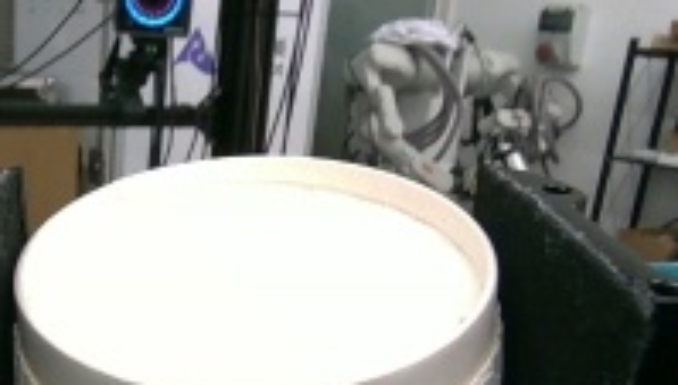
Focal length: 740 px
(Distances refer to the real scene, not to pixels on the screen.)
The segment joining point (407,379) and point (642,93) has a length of eleven feet.
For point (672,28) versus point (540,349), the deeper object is point (672,28).
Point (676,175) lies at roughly eleven feet from the camera.
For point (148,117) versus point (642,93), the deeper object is point (642,93).
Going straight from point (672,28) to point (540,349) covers eleven feet.
